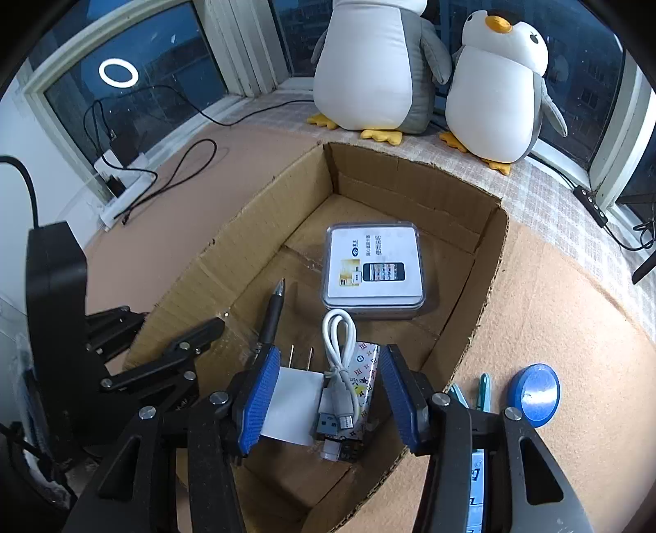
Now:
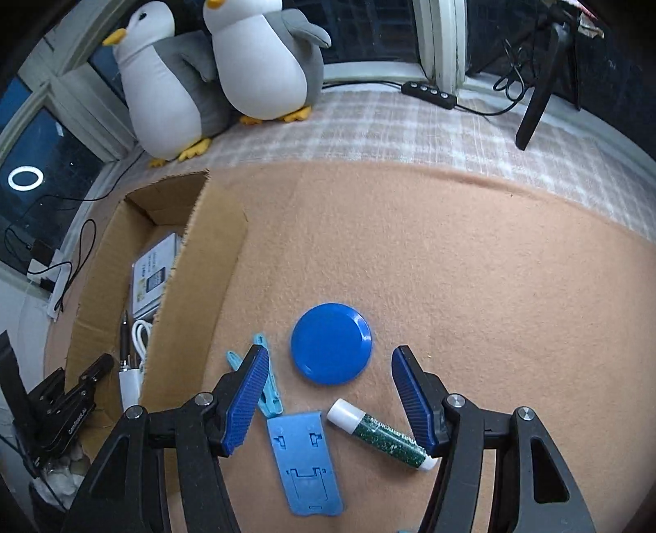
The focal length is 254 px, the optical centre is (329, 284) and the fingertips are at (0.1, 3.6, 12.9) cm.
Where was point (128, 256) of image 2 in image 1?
[296, 210]
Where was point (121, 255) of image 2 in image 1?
[290, 205]
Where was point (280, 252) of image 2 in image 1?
[503, 301]
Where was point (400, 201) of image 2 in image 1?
[578, 297]
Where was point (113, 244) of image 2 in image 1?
[290, 188]
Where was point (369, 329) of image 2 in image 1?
[559, 389]
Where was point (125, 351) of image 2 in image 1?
[271, 333]
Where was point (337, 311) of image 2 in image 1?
[546, 371]
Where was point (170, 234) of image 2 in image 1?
[403, 226]
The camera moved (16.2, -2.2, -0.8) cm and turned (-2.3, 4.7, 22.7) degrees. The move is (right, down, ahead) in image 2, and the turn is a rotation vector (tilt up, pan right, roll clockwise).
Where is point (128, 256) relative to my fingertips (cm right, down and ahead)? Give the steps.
In image 1: (296, 210)
Lens distortion: too large to triangulate
Depth by eye ≈ 22.6 cm
Right of the camera ≈ -23.3 cm
Down from the camera ≈ -3.3 cm
From the fingertips = (right, down, depth) - fingertips = (-23.3, -3.3, 22.6) - (0.1, 3.6, 12.9) = (-23.4, -6.9, 9.7) cm
If I closed now, would that point be between the fingertips? no
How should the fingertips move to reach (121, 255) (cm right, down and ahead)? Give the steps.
In image 1: (290, 205)
Lens distortion: too large to triangulate
Depth by eye ≈ 21.6 cm
Right of the camera ≈ -23.8 cm
Down from the camera ≈ -3.3 cm
From the fingertips = (right, down, depth) - fingertips = (-23.8, -3.3, 21.6) - (0.1, 3.6, 12.9) = (-23.9, -6.9, 8.7) cm
If I closed now, would that point be between the fingertips? no
